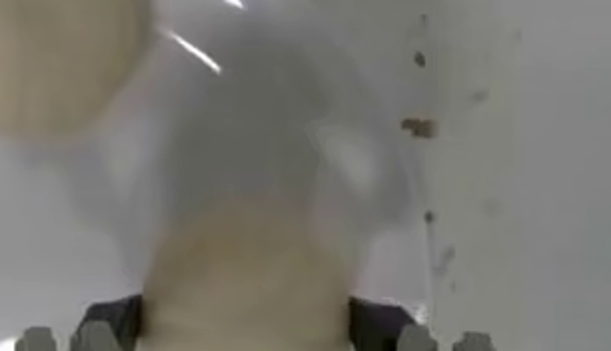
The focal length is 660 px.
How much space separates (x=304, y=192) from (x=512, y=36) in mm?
126

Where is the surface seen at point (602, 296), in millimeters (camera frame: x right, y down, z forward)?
(138, 57, 333)

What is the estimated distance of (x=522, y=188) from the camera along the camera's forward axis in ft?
1.052

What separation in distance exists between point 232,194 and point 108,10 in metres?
0.090

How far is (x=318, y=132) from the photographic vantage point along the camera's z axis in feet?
0.903

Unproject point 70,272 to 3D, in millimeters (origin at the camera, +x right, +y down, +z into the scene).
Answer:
(-97, 40, 259)

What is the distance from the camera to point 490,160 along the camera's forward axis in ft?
1.036

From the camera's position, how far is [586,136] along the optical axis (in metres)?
0.330

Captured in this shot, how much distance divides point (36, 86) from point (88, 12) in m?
0.034

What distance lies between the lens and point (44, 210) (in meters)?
0.255

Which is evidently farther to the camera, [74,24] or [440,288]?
[440,288]

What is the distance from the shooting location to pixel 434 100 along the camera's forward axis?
308mm

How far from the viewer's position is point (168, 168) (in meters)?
0.267

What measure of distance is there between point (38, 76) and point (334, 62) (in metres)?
0.120

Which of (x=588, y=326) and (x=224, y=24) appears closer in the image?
(x=224, y=24)

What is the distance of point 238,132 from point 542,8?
0.159 metres

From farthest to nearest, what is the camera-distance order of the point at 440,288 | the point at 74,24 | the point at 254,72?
the point at 440,288, the point at 254,72, the point at 74,24

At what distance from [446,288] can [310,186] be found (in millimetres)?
84

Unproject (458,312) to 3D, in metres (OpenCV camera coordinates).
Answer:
(0.068, 0.062, 0.312)

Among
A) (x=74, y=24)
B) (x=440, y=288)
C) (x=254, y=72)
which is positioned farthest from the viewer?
(x=440, y=288)

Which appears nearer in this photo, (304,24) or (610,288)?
(304,24)

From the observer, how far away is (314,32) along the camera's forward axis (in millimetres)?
272

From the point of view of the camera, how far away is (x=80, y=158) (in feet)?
0.847
